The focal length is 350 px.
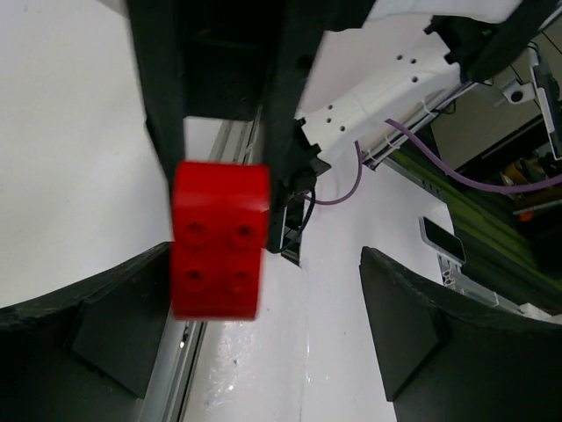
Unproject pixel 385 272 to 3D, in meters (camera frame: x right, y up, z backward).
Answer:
(0.033, -0.018, -0.109)

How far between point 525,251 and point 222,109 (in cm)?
421.7

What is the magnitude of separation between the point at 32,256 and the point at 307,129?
1.143ft

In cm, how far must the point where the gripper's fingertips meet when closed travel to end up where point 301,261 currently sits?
41.6

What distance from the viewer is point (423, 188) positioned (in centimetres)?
95.7

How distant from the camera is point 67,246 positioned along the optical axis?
14.85 inches

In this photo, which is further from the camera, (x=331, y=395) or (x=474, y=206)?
(x=474, y=206)

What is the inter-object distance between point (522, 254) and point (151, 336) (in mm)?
4125

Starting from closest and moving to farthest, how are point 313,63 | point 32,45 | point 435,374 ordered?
1. point 435,374
2. point 313,63
3. point 32,45

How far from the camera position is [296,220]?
1.885ft

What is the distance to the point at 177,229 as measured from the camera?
0.118 m

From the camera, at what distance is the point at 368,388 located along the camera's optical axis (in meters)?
0.505

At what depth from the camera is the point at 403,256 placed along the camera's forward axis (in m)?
0.730

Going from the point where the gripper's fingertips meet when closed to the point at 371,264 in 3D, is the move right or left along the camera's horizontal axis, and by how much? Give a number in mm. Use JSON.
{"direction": "right", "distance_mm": 39}

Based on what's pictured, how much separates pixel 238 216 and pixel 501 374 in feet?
0.279

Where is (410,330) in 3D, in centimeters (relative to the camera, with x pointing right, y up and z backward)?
(3.3, -3.0, -8.8)

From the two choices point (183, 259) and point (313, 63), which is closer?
point (183, 259)

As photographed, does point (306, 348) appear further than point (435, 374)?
Yes

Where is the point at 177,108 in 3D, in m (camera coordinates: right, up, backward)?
(-0.042, 0.043, -0.139)

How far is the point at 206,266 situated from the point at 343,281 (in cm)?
49.6

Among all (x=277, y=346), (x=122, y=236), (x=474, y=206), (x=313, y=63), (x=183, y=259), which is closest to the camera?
(x=183, y=259)

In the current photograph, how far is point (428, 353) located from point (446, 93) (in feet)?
2.240

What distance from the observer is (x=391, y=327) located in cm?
10.3

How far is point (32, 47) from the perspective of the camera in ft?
1.587

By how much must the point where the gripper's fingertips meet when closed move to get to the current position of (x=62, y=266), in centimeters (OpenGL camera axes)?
(-22.7, -3.9, -21.5)

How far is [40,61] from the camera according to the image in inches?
18.89

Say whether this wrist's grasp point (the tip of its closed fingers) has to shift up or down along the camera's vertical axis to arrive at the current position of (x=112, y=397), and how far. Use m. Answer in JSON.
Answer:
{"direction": "down", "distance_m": 0.033}
